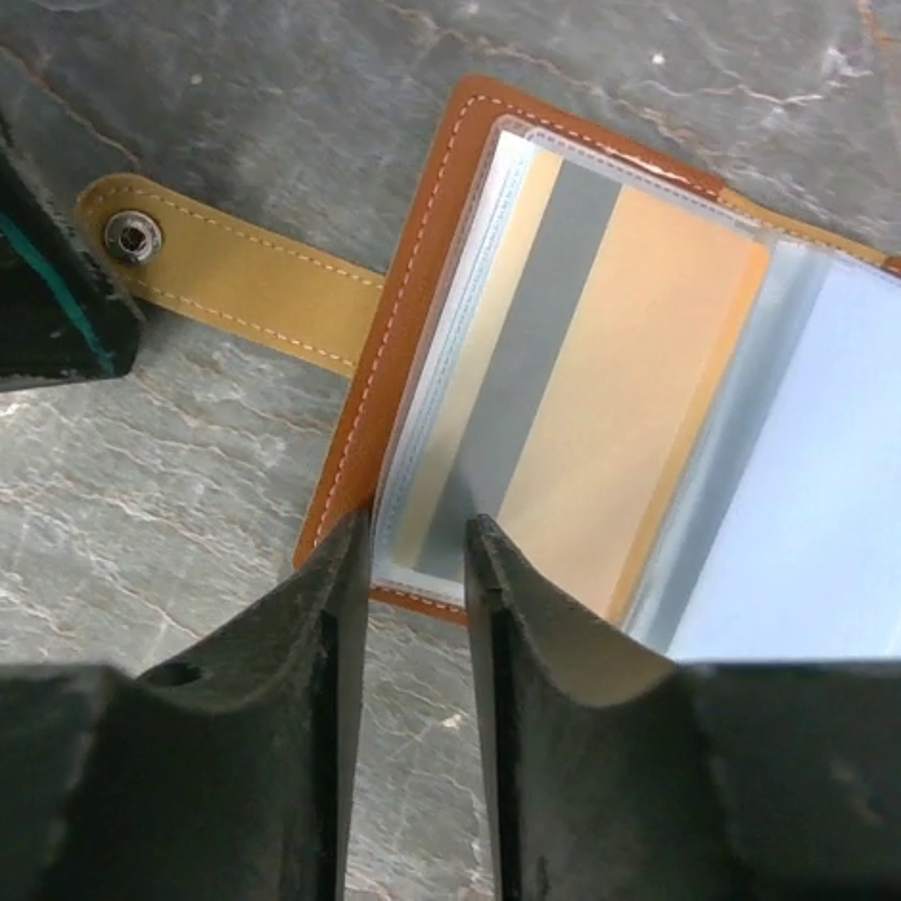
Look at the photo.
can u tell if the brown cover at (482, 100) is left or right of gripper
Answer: right
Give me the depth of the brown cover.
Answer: 5.8 in
